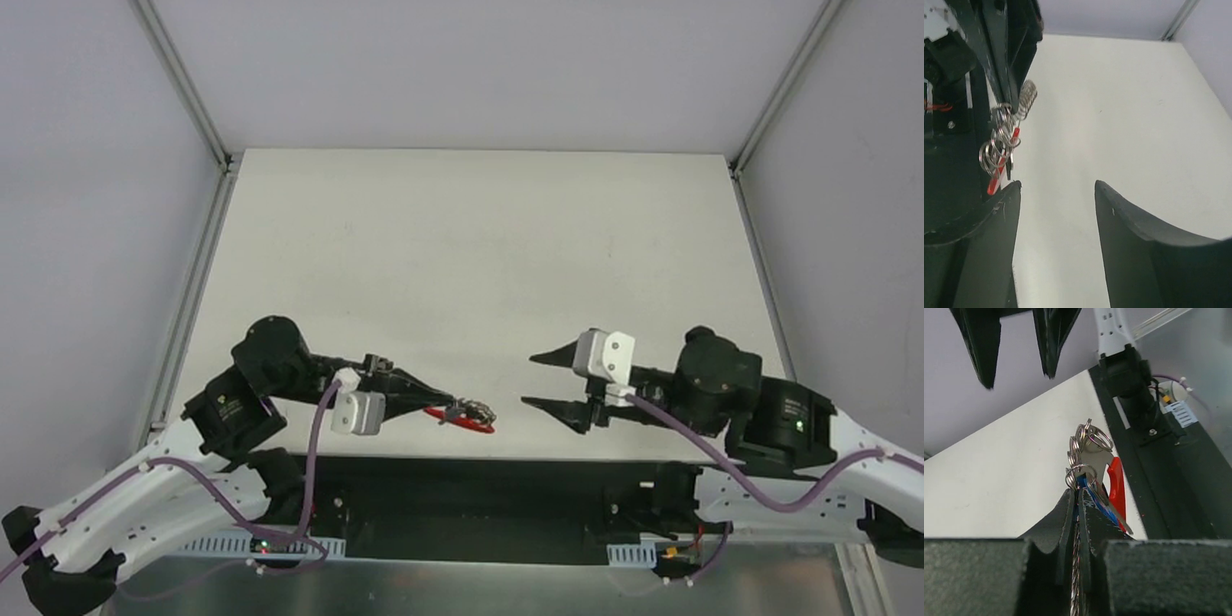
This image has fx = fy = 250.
[request] Relative to the camera, is the surface at (1106, 78) farther off than the surface at (1027, 279)?
[reply] yes
[request] need distance the surface at (942, 54) to the surface at (1070, 174)
Give it in m.
[reply] 0.324 metres
[request] Compute the norm of the vector from the surface at (1027, 282) to the surface at (1106, 78). Give it in m.
[reply] 0.553 metres
